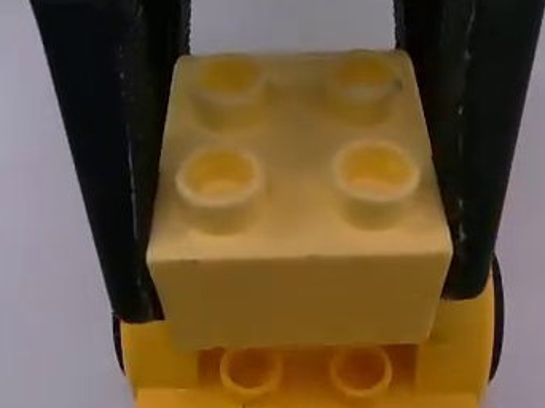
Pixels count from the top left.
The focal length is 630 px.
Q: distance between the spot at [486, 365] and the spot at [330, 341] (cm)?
2.7 cm
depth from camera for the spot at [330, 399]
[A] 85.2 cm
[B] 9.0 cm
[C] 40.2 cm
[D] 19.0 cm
B
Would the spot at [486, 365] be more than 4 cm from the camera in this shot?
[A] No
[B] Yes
B
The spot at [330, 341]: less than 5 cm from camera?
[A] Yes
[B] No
B
